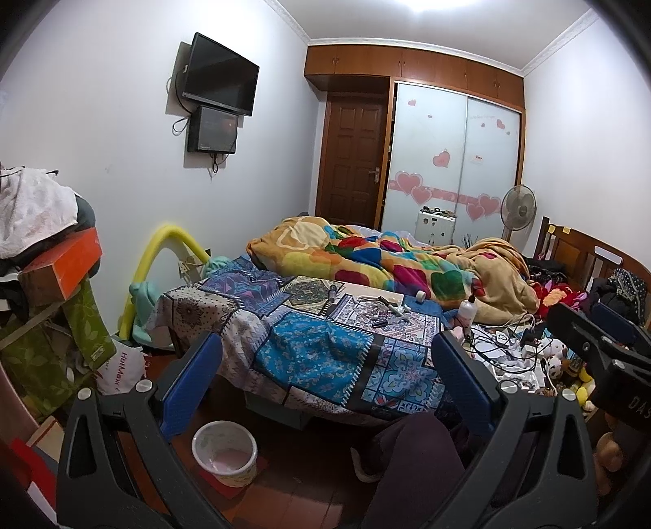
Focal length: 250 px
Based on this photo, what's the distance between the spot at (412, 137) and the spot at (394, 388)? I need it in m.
It comes to 2.454m.
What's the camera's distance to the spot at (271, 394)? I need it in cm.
57.6cm.
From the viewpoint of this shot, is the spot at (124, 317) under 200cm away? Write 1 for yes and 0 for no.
1
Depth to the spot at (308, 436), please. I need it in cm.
Maybe 74.5cm.
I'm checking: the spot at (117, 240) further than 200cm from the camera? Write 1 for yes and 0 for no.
0
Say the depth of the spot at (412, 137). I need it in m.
Roughly 2.243m.
